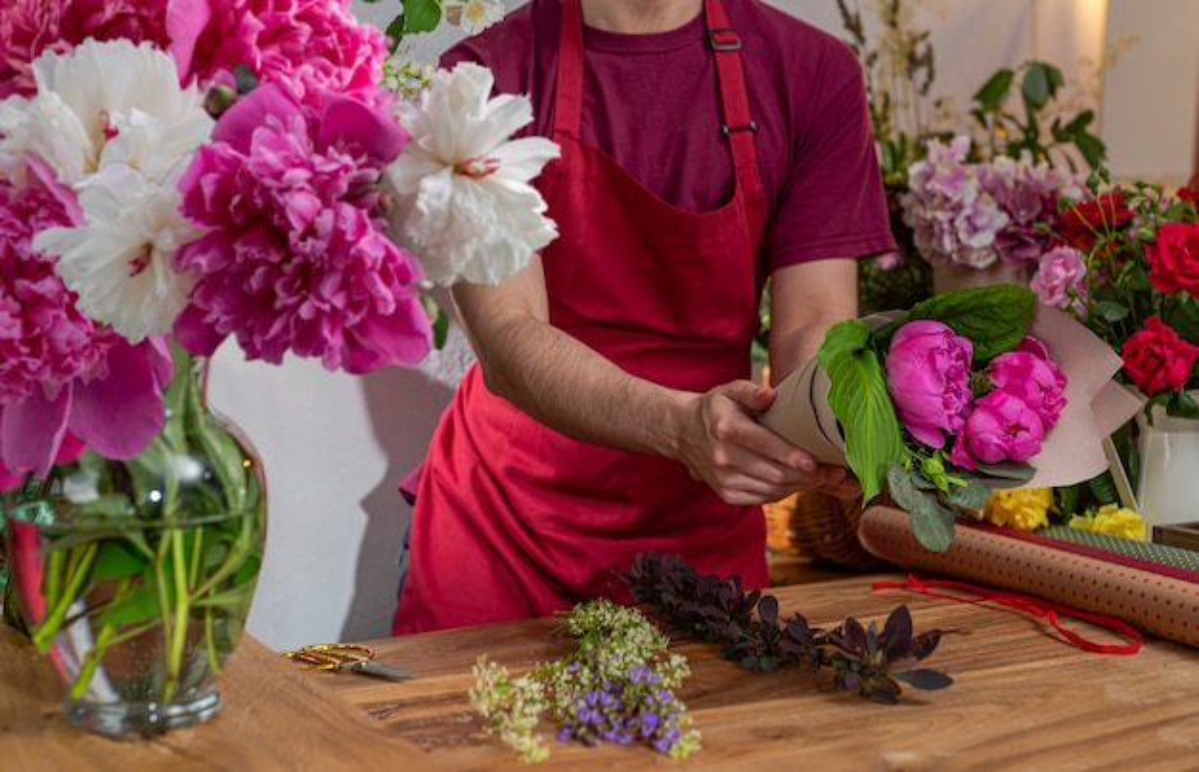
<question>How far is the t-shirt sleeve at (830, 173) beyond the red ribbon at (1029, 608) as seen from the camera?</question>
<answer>Looks like 1.3 feet.</answer>
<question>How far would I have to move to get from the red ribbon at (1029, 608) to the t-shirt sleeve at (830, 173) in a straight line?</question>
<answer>Looks like 2.0 feet.</answer>
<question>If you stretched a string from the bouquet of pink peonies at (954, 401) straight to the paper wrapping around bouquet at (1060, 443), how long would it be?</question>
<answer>Close to 0.4 feet.</answer>
